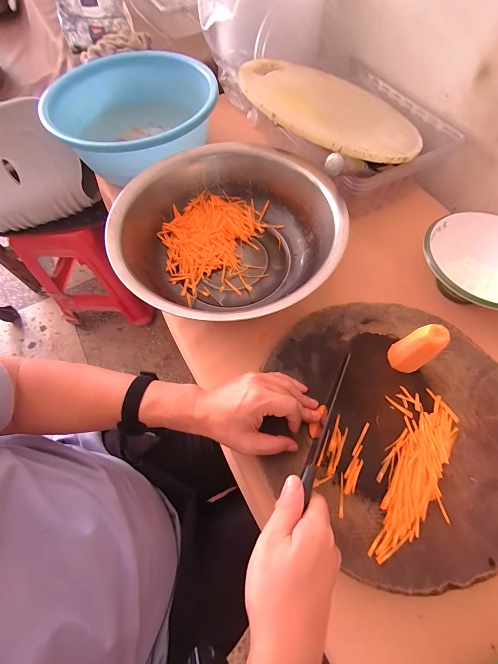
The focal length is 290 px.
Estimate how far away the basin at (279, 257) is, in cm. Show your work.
Edge pixels: (105, 231), (349, 231)
Real size ≈ 42.7 cm
Size in pixels = 349 − 105 = 244 px
Distance = focal length × real size / size in pixels = 290 × 42.7 / 244 = 50.8 cm
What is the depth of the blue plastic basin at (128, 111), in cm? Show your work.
Edge pixels: (64, 143), (207, 67)
Real size ≈ 35.5 cm
Size in pixels = √((207 − 64)² + (143 − 67)²) = 162 px
Distance = focal length × real size / size in pixels = 290 × 35.5 / 162 = 63.5 cm
